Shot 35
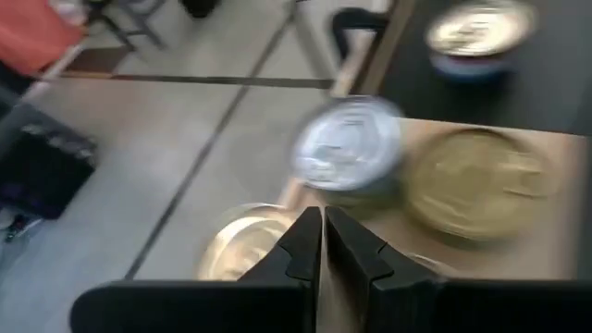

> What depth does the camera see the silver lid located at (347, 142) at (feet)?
0.7
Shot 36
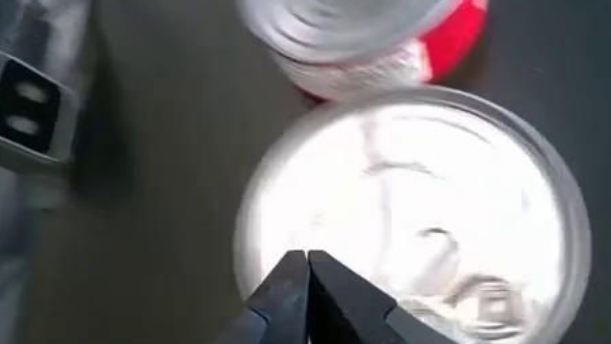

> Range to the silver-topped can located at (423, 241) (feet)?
0.4
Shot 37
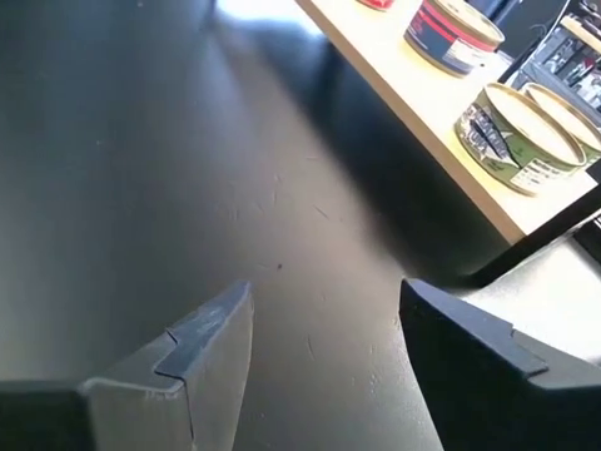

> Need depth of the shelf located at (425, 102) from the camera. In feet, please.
1.0
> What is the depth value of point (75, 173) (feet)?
0.6
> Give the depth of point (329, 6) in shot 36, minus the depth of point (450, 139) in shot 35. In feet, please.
-0.2
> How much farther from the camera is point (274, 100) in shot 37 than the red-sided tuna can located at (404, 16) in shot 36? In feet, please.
0.5
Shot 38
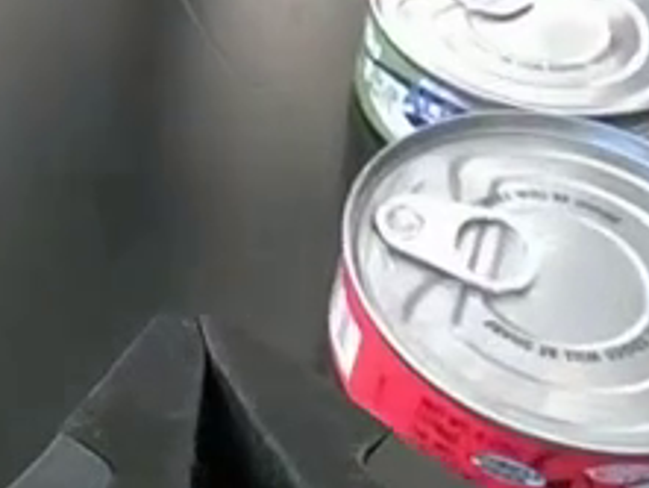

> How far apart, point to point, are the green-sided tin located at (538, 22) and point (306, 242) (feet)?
0.3
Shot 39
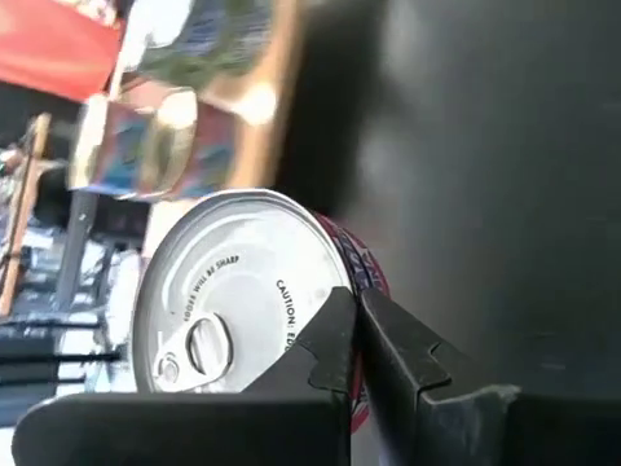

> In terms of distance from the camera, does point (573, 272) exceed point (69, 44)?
No
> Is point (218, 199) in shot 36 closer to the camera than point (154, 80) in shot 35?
Yes
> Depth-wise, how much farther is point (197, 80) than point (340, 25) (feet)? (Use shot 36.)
0.2
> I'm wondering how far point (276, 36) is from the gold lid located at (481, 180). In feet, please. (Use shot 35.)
7.4
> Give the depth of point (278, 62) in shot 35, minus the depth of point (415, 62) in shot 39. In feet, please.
5.8
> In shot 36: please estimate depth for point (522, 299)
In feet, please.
0.4
